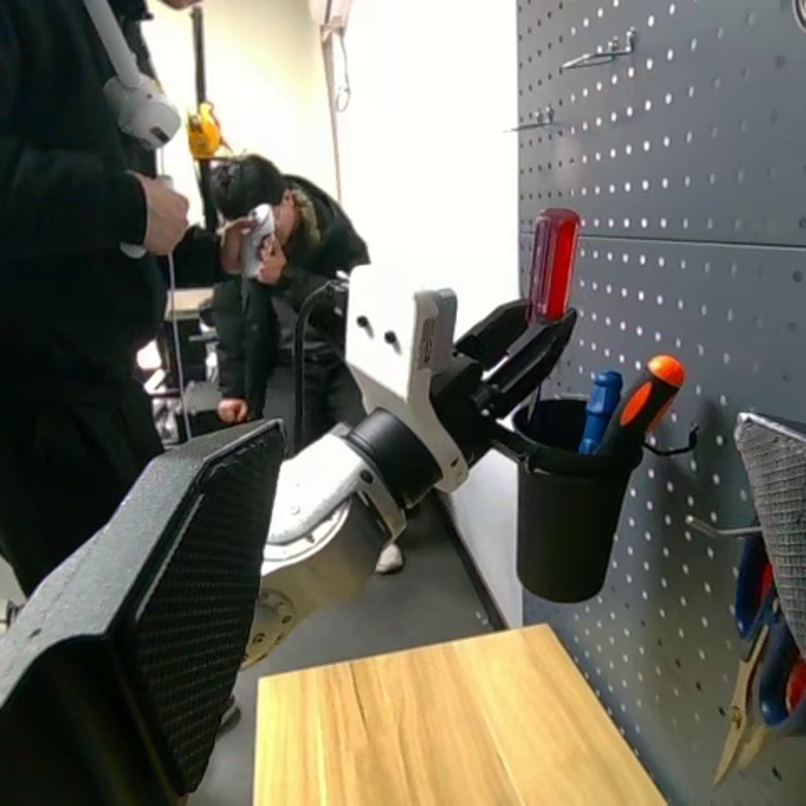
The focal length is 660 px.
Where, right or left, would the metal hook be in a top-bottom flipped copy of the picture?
right

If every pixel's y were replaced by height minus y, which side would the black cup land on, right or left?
right

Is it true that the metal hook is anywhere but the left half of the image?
yes

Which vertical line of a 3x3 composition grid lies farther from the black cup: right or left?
left

